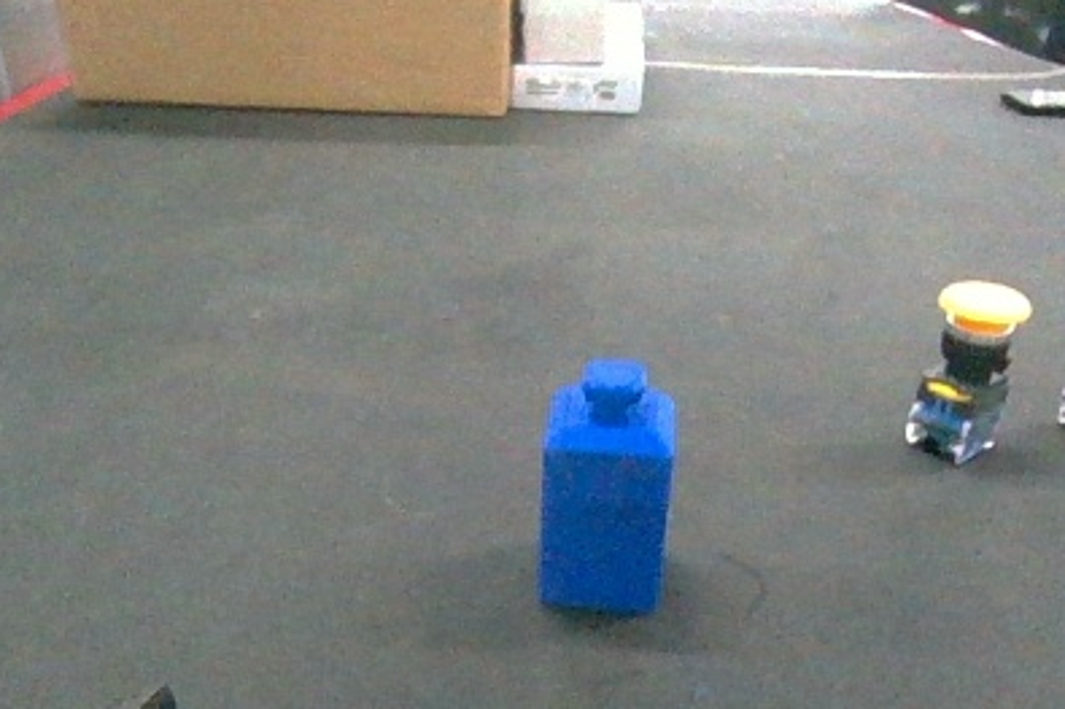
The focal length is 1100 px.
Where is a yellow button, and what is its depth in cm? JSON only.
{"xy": [982, 308], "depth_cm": 48.1}
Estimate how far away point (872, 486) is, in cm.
49.6
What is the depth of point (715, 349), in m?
0.629
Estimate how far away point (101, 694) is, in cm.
37.1
